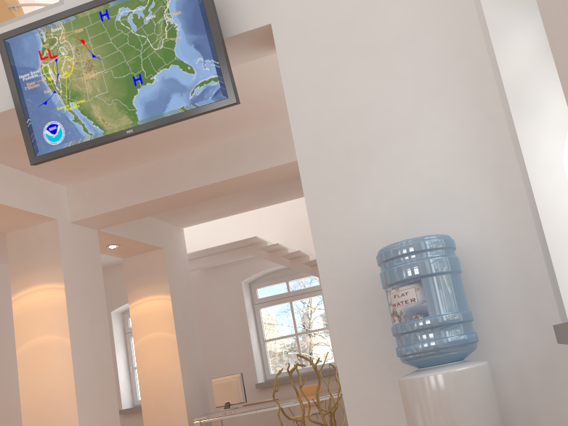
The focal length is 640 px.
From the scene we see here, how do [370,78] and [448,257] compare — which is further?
[370,78]

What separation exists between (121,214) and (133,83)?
330 centimetres

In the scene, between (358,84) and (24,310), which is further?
(24,310)

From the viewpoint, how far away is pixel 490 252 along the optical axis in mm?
3159

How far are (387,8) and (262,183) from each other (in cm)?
337

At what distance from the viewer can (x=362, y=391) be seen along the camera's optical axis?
127 inches

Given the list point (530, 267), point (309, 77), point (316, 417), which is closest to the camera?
point (530, 267)

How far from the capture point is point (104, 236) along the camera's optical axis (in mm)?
7703

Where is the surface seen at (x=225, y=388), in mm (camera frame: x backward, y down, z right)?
(-8228, 2248, -745)

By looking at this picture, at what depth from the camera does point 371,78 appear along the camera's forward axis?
353 cm

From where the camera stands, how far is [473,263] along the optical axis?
3.17 meters

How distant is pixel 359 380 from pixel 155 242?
227 inches

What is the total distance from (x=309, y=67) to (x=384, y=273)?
1355mm

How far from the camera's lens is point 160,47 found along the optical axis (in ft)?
12.4

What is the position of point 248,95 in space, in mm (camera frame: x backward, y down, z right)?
(-5592, -1012, -307)

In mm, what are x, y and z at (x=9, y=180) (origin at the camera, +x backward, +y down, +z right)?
(-6159, -304, -2568)

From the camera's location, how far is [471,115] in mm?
3317

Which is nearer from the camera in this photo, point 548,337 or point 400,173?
point 548,337

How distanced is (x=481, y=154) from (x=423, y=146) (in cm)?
30

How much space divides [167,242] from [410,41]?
6057 millimetres

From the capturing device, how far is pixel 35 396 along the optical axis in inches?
252

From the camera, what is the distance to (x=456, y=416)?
2.64m

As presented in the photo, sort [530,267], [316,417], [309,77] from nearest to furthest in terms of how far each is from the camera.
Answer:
[530,267] < [309,77] < [316,417]
